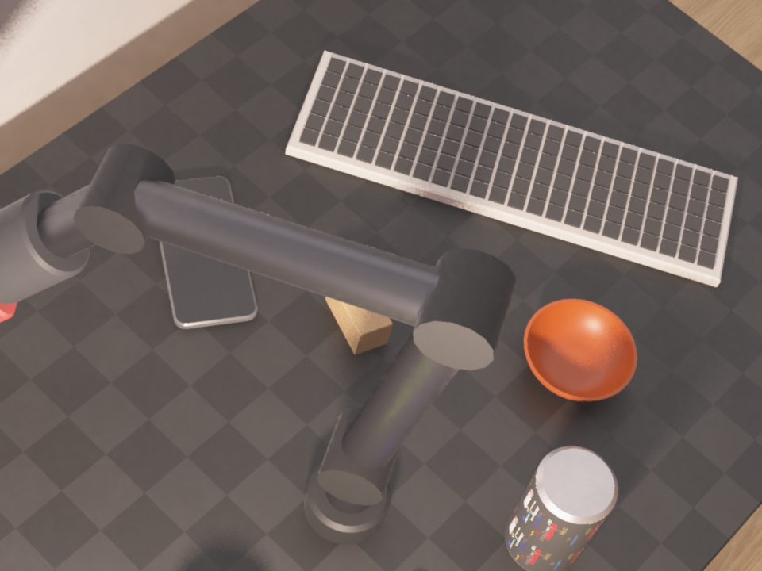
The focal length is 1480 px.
Depth estimate for the bowl at 580,350, please. (Unit: m)
About 1.36 meters.

Quick one: depth of the spot at pixel 563,430 in m?
Maybe 1.32 meters.

Which one's nearer, the keyboard at 516,167 or the spot at pixel 529,542?
That would be the spot at pixel 529,542.

which one closer to camera, the spot at pixel 492,116 or the can at 560,509?
Should be the can at 560,509.

depth of the spot at pixel 745,553
(Unit: m)
The spot at pixel 745,553 sits about 1.95 meters away.

Where along the depth axis is the spot at pixel 160,284, counting from the camera in m?
It's about 1.33 meters away.

Using depth, how far is the keyboard at 516,167 from the bowl at 580,350 in m?
Close to 0.20 meters.

